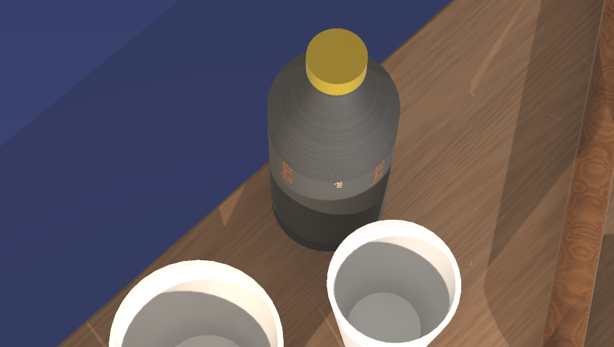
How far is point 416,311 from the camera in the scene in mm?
851

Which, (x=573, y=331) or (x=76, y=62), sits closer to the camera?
(x=573, y=331)

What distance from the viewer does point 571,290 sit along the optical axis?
83.5cm

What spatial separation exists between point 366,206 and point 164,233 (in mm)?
784

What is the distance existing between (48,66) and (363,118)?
97.9 centimetres

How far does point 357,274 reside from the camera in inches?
32.11

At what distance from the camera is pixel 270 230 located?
0.873 metres

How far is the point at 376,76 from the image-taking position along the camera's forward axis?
0.731 meters

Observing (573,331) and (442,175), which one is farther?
(442,175)

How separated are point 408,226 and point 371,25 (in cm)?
91.4

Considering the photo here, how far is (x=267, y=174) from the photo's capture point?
88.6 centimetres

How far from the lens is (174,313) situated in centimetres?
80.7

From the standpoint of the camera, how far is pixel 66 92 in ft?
5.346

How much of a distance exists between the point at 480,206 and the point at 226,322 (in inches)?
6.92

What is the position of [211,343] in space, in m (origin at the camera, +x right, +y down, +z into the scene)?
(-0.056, 0.101, 0.844)

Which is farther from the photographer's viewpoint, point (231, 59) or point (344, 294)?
point (231, 59)

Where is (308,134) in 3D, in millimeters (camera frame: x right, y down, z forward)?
(1, -20, 726)
